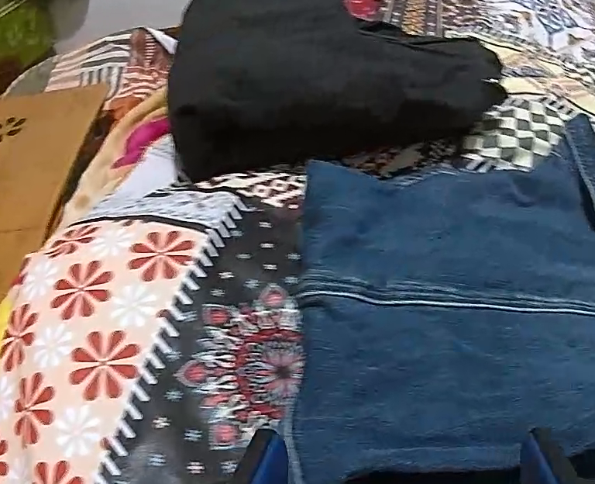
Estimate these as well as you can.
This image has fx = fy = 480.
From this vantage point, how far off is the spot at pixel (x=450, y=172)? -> 32 centimetres.
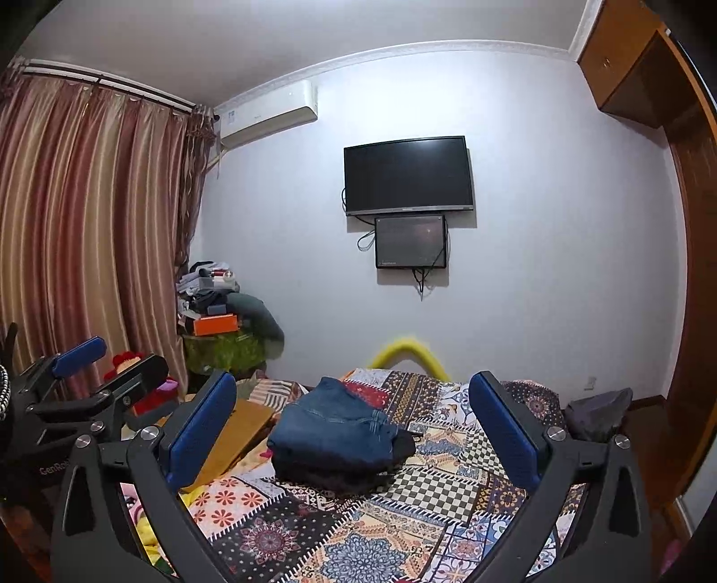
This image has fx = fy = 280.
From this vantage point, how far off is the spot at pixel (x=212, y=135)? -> 183 centimetres.
